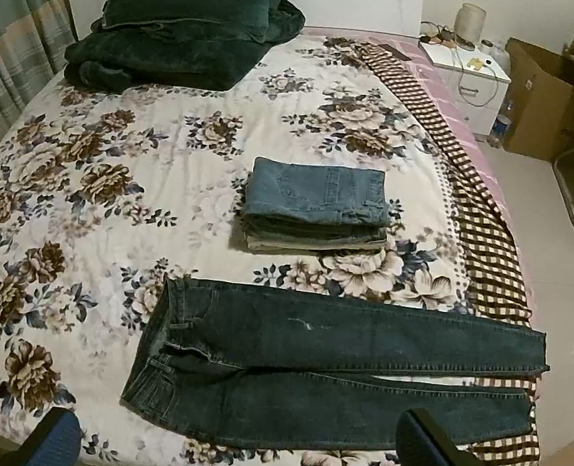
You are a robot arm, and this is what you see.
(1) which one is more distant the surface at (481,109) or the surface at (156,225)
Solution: The surface at (481,109)
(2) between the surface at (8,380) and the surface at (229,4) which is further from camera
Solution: The surface at (229,4)
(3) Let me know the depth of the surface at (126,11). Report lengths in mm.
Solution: Around 1246 mm
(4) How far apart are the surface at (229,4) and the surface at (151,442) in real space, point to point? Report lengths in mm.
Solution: Around 1534 mm
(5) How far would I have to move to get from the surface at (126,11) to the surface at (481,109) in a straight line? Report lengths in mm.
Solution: Around 1703 mm
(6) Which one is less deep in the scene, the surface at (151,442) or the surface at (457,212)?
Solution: The surface at (151,442)
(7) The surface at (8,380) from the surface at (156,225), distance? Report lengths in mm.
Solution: Around 522 mm
